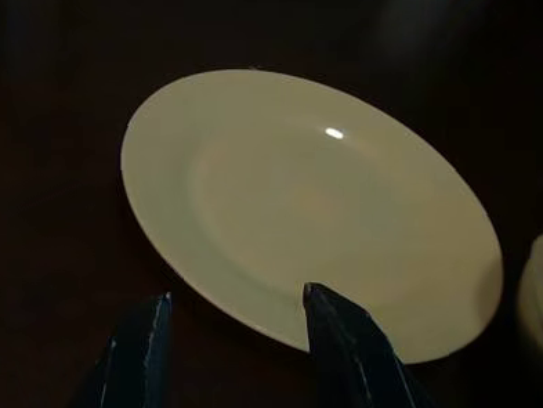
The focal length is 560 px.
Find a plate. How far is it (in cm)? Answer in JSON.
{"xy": [268, 181], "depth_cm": 29.5}
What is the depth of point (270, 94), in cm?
33.7
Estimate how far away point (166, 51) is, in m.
0.358
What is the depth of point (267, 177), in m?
0.297
